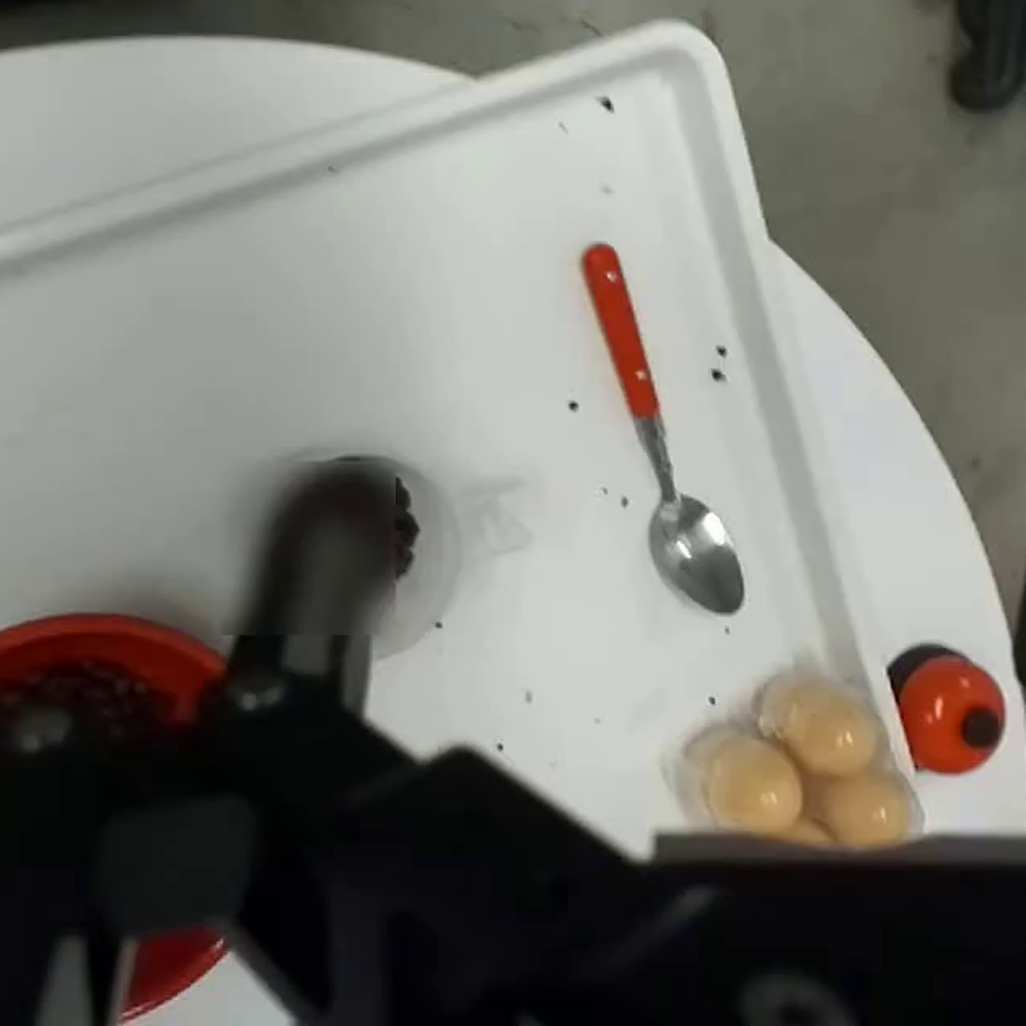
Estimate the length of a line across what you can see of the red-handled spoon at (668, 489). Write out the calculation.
Real size: about 17.7 cm
Endpoints: (586, 285), (717, 611)
Size in the image = sqrt((717 - 586)^2 + (611 - 285)^2) = 351 px
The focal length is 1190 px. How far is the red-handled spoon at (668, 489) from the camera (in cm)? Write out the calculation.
Distance from the camera = focal length * real size / size in the image = 1190 * 17.7 / 351 = 60.0 cm
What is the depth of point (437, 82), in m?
0.542
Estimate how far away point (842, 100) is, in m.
1.445
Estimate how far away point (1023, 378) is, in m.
1.610
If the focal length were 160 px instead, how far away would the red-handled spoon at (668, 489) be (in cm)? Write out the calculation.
Distance from the camera = focal length * real size / size in the image = 160 * 17.7 / 351 = 8.1 cm
